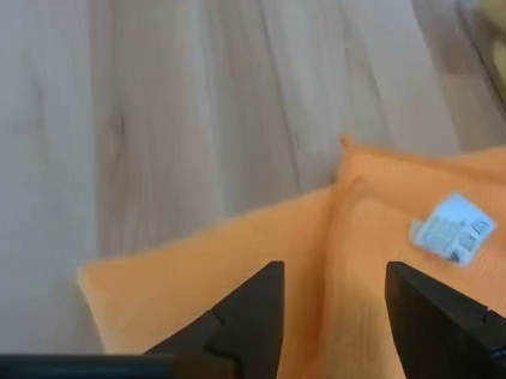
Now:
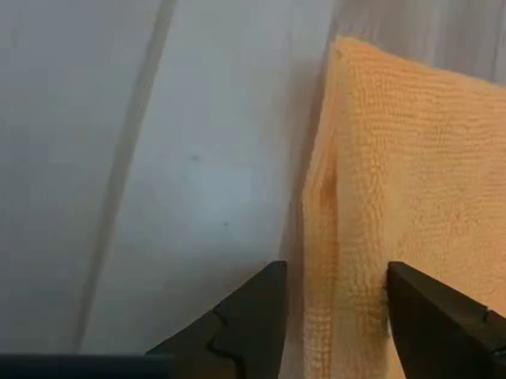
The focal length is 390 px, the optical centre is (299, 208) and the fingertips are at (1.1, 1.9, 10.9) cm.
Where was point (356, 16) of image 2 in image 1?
[124, 222]
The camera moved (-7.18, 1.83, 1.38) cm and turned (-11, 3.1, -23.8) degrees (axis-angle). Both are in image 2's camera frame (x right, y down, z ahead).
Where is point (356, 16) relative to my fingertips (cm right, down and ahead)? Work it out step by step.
Same point in image 1: (124, 222)
Lens distortion: small
Corrected for the turn = (124, 222) rotated by (11, -3.1, 23.8) degrees = (119, 67)
Parallax in x = 119 - 356 = -237 px
Pixels from centre = 119 - 299 = -180 px
Depth = (focal length · move right - pixels from centre · move ahead) / parallax = (390 · (-7.18) - (-180) · 1.38) / (-237) = (-2800.2 - (-248.4)) / (-237) = -2551.8 / (-237) = 10.8 cm
Right of the camera = (x - centre x) · depth / focal length = (356 - 299) · 10.8 / 390 = 1.6 cm
Down from the camera = (y - centre y) · depth / focal length = (16 - 208) · 10.8 / 390 = -5.3 cm
From the fingertips = (right, down, depth) - fingertips = (1.6, -5.3, 10.8) - (1.1, 1.9, 10.9) = (0.5, -7.2, -0.1) cm
Between the fingers? no
